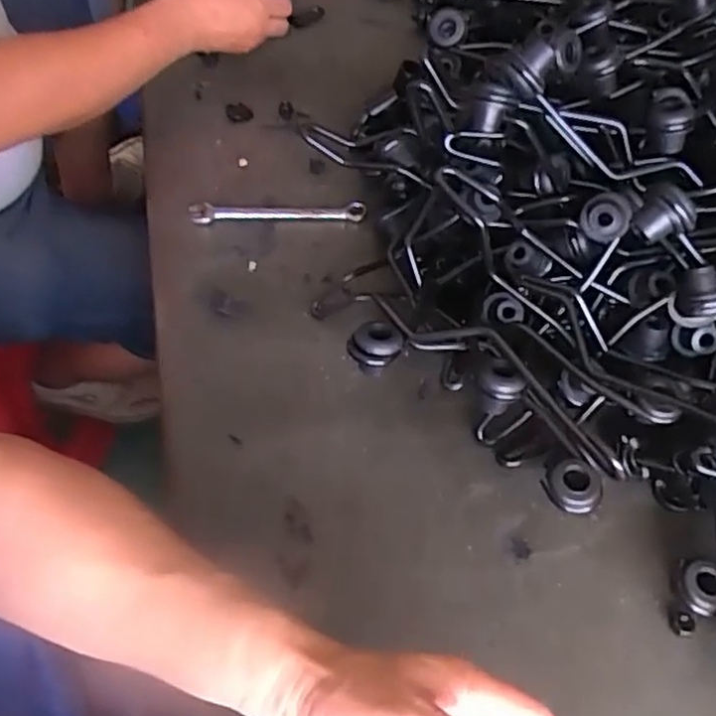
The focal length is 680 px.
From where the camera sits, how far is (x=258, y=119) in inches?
29.23

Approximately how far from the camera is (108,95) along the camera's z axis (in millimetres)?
658

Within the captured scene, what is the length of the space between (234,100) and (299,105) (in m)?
0.072

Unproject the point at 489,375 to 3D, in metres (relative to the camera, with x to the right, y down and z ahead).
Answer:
(0.083, 0.011, 0.434)

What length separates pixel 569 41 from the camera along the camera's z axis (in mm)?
490

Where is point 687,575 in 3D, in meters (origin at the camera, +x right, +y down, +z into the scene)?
(0.210, 0.138, 0.436)

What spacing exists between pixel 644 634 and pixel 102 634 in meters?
0.327

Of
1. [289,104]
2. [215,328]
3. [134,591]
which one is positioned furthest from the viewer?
[289,104]

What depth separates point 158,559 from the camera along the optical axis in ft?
1.135

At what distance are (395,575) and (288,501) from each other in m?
0.090

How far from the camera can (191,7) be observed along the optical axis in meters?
0.680

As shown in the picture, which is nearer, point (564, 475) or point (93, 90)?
point (564, 475)

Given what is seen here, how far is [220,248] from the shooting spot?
2.036ft

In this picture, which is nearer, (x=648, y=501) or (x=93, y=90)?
(x=648, y=501)

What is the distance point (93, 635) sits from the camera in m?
0.352

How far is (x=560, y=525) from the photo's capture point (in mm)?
481

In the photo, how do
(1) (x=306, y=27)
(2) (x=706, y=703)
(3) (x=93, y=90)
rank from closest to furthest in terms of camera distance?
(2) (x=706, y=703) → (3) (x=93, y=90) → (1) (x=306, y=27)

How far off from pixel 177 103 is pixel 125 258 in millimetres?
184

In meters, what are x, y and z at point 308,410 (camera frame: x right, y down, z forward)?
(-0.038, 0.040, 0.523)

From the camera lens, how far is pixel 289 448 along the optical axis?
50.2 cm

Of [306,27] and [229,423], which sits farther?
[306,27]

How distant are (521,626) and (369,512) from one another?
4.78 inches

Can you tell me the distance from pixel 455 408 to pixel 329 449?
10.5cm
